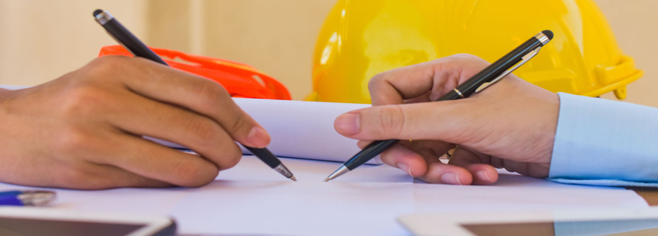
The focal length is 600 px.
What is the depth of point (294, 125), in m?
0.35
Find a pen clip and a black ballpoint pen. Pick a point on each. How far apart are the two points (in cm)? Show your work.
Pen clip: pixel (510, 69), depth ≈ 29.0 cm
Black ballpoint pen: pixel (460, 91), depth ≈ 29.1 cm
Difference across the image ≈ 2.6 cm
Depth difference = 29.1 - 29.0 = 0.1 cm
Straight-line distance = sqrt(difference across the image^2 + depth difference^2) = sqrt(2.6^2 + 0.1^2) = 2.6 cm
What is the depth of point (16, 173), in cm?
25.3
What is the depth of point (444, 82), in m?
0.33
